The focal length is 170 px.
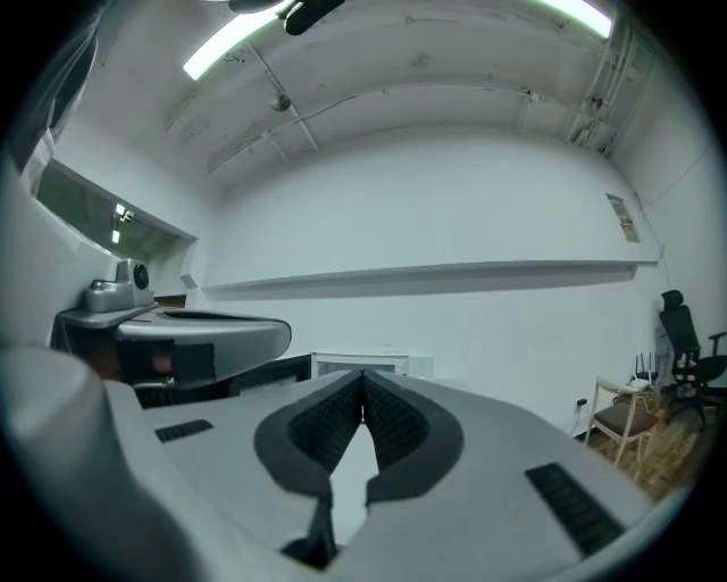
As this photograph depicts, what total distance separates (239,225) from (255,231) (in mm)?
358

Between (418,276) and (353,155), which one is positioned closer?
(418,276)

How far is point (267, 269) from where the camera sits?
4.203 feet

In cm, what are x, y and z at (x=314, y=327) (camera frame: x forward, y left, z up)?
(120.1, 36.2, -27.6)

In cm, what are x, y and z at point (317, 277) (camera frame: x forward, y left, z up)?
(121.8, 33.7, 8.8)

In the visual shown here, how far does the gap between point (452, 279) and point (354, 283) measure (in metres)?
0.65

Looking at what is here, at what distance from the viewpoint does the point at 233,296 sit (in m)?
1.54

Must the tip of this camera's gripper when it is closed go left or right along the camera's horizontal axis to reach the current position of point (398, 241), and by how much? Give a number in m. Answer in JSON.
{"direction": "right", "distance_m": 0.220}

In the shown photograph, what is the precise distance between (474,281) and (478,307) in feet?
0.55

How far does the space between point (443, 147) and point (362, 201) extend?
34.24 inches

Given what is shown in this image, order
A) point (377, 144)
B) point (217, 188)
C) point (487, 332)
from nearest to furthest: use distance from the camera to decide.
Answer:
point (487, 332), point (377, 144), point (217, 188)

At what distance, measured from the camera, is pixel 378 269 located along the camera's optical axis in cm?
104.8

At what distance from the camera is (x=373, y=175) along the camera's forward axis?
3.981ft

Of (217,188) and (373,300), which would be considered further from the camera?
(217,188)

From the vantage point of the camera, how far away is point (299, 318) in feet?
4.11

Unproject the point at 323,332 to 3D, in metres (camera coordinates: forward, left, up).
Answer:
(1.174, 0.288, -0.301)

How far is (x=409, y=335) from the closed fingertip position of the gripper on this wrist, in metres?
0.98

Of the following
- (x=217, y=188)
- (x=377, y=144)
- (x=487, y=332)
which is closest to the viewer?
(x=487, y=332)

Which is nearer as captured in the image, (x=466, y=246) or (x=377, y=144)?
(x=466, y=246)

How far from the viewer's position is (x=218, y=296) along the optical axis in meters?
1.62

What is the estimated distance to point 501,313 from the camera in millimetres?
887

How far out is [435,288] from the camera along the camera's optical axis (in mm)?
1038

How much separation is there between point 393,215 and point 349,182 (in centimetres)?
52.4

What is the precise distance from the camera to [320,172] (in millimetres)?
1387

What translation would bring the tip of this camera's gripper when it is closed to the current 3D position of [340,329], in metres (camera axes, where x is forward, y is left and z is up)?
(1.041, 0.155, -0.215)

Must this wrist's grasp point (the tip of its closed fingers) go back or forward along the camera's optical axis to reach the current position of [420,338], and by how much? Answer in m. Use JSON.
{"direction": "forward", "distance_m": 0.890}

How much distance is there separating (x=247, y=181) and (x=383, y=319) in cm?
244.2
